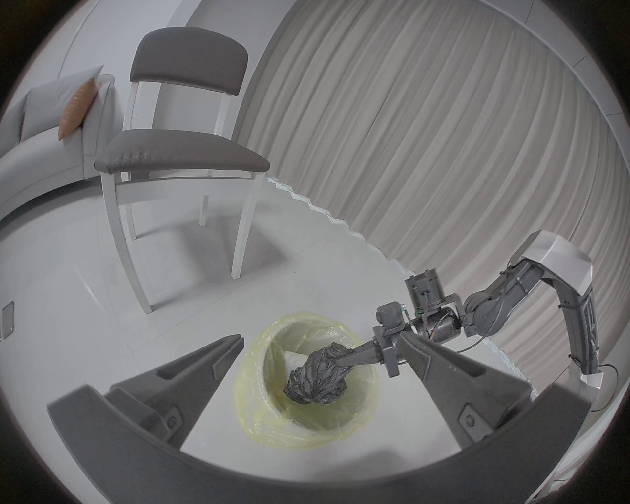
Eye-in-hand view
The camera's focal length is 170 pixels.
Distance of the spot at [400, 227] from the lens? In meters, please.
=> About 1.255 meters
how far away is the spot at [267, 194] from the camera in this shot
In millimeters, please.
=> About 1359 millimeters
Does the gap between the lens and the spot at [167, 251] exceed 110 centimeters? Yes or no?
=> No
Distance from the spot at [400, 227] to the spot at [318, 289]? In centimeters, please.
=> About 89.2 centimeters
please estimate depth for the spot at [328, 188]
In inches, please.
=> About 56.5 inches
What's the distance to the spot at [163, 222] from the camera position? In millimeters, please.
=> About 646 millimeters
